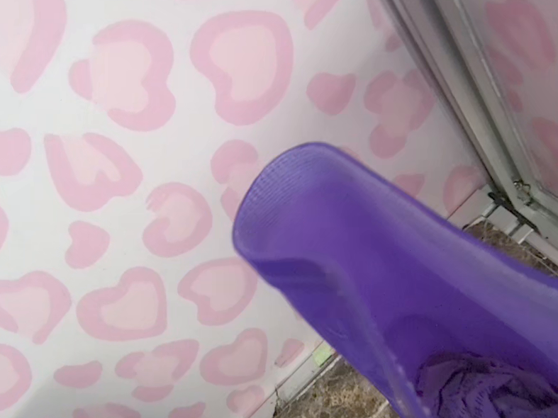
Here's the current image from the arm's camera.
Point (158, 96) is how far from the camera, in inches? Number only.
12.3

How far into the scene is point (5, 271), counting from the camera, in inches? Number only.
13.0

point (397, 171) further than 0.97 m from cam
no

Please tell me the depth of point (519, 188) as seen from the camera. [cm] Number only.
44.7

